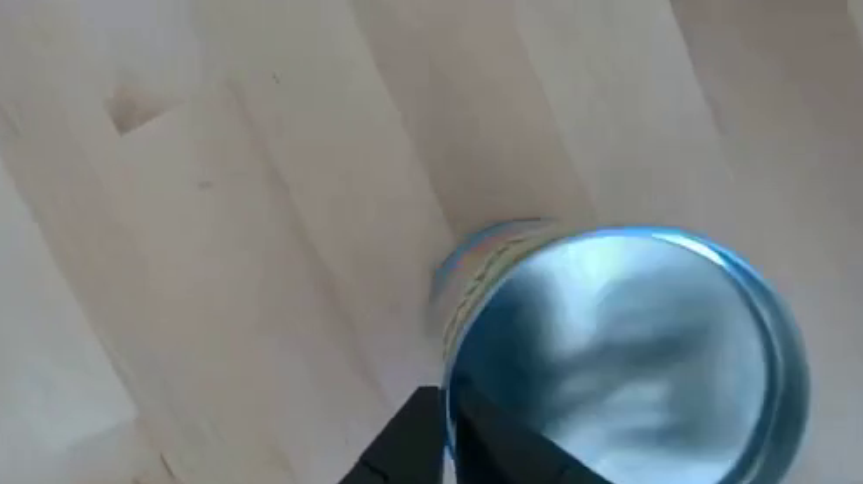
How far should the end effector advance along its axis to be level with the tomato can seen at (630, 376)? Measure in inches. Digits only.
0.3
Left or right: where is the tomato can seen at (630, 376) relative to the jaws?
right
